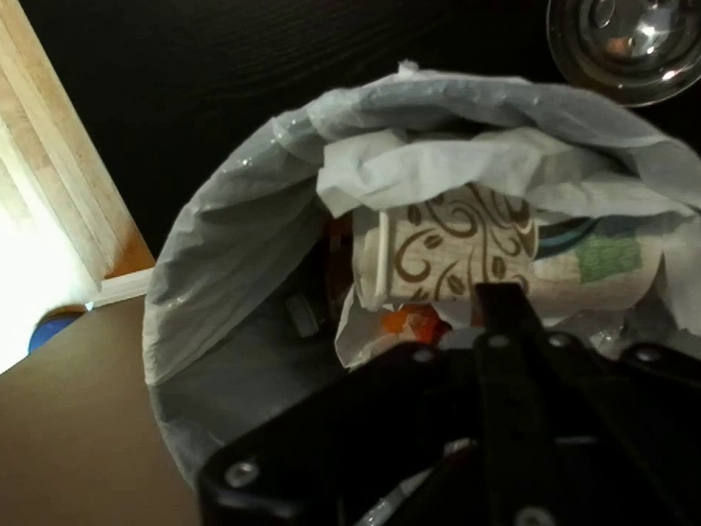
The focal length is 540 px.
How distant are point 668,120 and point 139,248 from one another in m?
1.261

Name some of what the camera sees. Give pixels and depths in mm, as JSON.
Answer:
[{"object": "liner", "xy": [232, 220], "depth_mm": 225}, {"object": "paper cup", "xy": [462, 241], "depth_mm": 199}]

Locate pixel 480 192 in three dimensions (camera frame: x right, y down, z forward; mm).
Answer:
(50, -27, 201)

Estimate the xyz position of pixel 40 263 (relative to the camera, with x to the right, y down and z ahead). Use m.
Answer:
(-0.796, 0.001, 1.461)

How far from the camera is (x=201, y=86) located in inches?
18.72

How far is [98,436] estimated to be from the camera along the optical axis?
71.4 centimetres

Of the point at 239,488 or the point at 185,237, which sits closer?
the point at 239,488

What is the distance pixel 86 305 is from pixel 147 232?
930 mm

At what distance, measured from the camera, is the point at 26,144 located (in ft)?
4.417

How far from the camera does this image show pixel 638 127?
0.575ft

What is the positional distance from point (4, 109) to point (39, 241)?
1.064ft

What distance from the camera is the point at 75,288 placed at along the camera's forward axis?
1.471m

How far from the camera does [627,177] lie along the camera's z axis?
192mm

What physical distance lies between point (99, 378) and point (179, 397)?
0.707 metres

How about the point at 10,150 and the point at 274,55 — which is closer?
the point at 274,55

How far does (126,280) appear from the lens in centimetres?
137.2

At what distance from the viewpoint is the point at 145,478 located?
597mm

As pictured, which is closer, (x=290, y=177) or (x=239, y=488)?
(x=239, y=488)
